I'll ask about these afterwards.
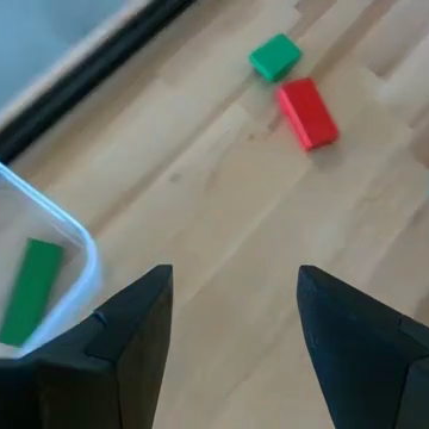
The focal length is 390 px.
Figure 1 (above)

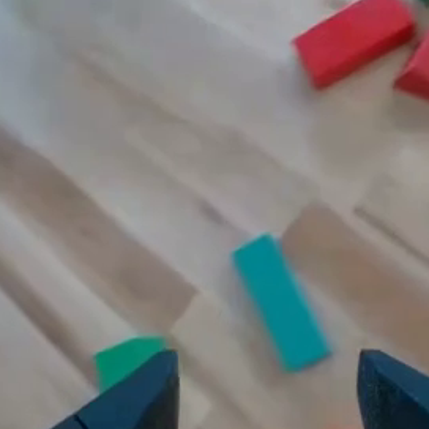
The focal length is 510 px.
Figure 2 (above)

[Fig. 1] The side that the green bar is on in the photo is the left.
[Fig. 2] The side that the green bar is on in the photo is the right.
